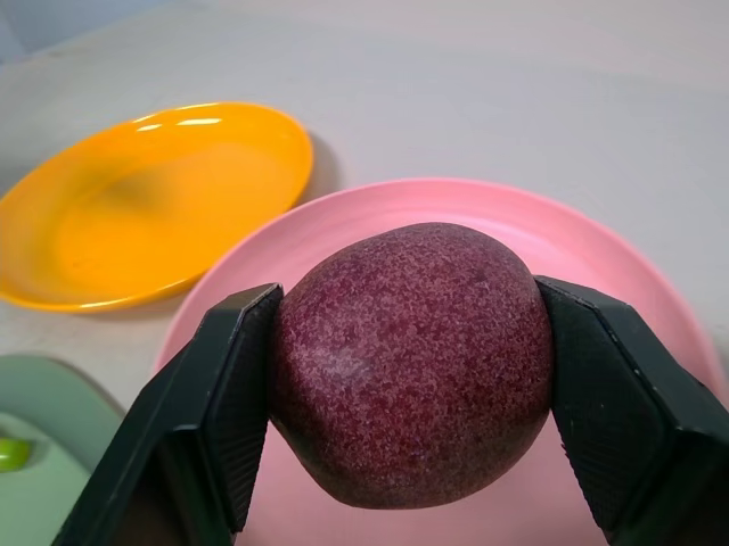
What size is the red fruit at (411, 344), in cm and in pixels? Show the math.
Physical span ≈ 5.4 cm
Edge pixels: (411, 225), (411, 509)
Span in the image = 509 - 225 = 284 px
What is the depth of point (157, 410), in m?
0.06
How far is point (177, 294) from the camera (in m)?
0.22
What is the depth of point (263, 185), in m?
0.29
